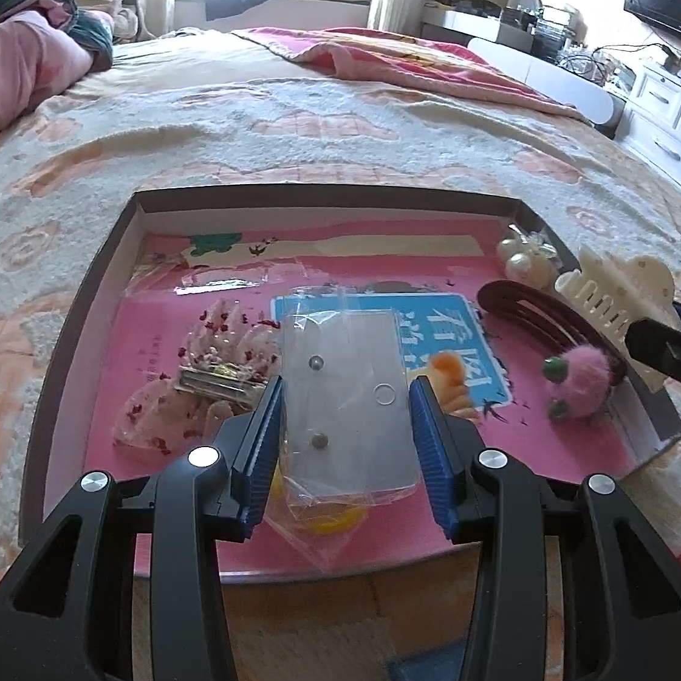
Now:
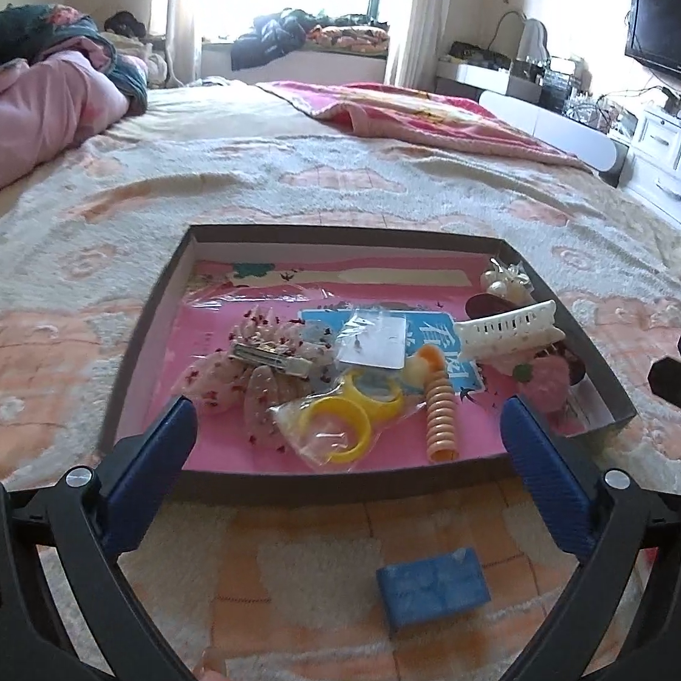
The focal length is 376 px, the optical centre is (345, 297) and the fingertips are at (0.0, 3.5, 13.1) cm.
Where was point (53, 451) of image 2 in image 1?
out of view
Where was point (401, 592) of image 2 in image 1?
out of view
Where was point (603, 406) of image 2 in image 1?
[643, 412]
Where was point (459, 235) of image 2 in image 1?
[465, 192]
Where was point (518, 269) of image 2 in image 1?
[541, 238]
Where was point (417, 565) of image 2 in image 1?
[437, 653]
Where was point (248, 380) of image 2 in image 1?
[204, 422]
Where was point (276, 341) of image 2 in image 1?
[239, 359]
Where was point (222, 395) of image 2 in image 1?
[172, 442]
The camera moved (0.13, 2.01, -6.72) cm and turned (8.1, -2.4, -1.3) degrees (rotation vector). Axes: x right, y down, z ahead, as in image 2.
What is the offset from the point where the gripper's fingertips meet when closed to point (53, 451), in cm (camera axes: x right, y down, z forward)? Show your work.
In image 1: out of view, so can't triangulate
Depth by eye ≈ 15.5 cm
Right of the camera ≈ -17.0 cm
Down from the camera ≈ 8.9 cm
Offset = (right, down, depth) - fingertips = (-17.0, 8.9, 15.5) - (0.0, 3.5, 13.1) = (-17.0, 5.4, 2.4) cm
Between the fingers? no
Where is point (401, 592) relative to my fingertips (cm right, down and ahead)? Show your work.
In image 1: out of view, so can't triangulate
Depth by eye ≈ 11.3 cm
Right of the camera ≈ 2.2 cm
Down from the camera ≈ 11.6 cm
Offset = (right, down, depth) - fingertips = (2.2, 11.6, 11.3) - (0.0, 3.5, 13.1) = (2.2, 8.1, -1.8) cm
Between the fingers? no
